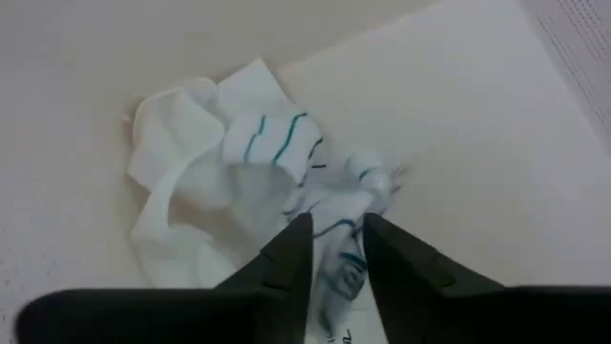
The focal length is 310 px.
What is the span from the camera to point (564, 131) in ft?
0.789

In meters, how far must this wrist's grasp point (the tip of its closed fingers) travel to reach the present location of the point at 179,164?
0.095

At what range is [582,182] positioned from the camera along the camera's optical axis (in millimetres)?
234

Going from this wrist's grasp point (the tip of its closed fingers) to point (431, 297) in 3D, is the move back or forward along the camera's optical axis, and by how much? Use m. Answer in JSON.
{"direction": "back", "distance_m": 0.051}

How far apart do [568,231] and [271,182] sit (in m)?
0.224

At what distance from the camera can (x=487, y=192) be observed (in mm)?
235

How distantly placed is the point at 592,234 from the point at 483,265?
0.085 m

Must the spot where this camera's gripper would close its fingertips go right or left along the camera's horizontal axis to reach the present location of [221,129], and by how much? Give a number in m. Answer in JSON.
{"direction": "left", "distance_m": 0.057}

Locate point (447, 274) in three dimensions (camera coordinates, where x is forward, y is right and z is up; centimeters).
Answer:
(6.5, 2.9, -2.1)

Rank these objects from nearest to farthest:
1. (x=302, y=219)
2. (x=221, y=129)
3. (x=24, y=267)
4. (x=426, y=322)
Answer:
(x=426, y=322) < (x=302, y=219) < (x=221, y=129) < (x=24, y=267)

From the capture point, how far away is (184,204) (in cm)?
17.0

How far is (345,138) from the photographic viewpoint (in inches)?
9.33

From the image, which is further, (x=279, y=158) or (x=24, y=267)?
(x=24, y=267)

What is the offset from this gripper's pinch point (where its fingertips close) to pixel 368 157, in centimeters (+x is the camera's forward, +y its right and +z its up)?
(12.6, 3.6, 3.3)

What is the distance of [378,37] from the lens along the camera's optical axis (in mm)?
247

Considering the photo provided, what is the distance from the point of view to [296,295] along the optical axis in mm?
70

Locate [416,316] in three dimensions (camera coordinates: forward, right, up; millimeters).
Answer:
(64, 23, -30)

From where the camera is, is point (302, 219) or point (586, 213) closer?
point (302, 219)

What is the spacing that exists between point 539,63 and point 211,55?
0.255m

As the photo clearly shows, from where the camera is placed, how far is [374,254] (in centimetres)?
8.9

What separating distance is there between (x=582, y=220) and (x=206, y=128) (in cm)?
27.4

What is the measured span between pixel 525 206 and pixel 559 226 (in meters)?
0.028

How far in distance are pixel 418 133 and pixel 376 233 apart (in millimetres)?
174

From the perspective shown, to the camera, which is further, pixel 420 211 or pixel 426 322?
pixel 420 211

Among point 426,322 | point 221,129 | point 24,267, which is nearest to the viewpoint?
point 426,322

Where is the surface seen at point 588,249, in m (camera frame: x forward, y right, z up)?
(0.225, 0.206, -0.055)

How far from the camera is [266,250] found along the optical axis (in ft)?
0.248
